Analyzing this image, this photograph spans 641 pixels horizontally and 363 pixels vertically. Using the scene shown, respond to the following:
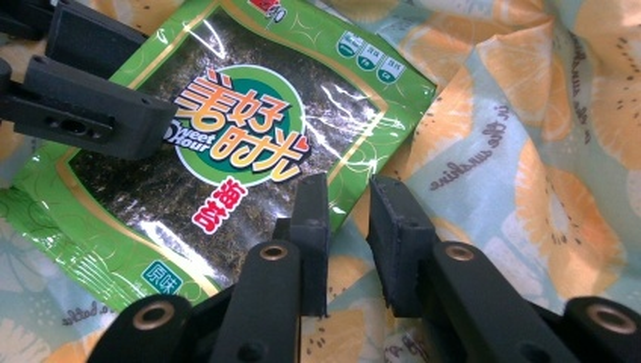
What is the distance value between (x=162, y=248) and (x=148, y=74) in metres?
0.071

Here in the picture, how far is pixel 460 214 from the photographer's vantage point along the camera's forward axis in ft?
0.326

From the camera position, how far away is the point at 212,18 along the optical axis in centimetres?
14.0

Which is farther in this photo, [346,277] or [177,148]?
[177,148]

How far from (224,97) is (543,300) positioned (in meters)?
0.122

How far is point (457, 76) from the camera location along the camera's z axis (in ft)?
0.389

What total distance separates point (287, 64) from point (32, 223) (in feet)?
0.366

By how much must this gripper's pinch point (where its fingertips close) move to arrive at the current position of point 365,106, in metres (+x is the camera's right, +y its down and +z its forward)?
(0.008, -0.035, 0.011)

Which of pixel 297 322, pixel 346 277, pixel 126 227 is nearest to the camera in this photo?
pixel 297 322

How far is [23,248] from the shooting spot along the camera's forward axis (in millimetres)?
125

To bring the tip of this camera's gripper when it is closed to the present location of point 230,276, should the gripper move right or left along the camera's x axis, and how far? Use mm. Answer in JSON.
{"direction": "left", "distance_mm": 36}

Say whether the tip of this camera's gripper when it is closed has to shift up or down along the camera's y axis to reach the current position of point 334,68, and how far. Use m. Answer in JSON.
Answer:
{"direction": "up", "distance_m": 0.051}

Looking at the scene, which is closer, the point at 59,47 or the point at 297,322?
the point at 297,322

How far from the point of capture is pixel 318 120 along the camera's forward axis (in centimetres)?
12.4

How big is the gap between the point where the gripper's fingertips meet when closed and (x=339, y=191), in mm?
16

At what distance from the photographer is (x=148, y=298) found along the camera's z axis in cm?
5.8

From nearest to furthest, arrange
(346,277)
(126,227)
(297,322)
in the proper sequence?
(297,322) → (346,277) → (126,227)

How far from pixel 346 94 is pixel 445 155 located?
0.142 ft

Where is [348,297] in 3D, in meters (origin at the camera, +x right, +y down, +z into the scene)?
(0.008, 0.033, 0.092)

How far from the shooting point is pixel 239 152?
0.403 feet

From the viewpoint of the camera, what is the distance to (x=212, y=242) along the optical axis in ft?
0.364

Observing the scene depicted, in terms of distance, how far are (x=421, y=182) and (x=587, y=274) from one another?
2.36 inches

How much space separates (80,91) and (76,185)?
0.131 ft

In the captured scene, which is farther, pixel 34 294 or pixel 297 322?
pixel 34 294

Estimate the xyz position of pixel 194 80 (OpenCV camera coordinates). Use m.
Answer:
(-0.051, -0.041, 0.133)

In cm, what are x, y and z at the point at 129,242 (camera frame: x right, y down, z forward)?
(-6.6, 2.1, 11.3)

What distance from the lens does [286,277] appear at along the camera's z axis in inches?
2.37
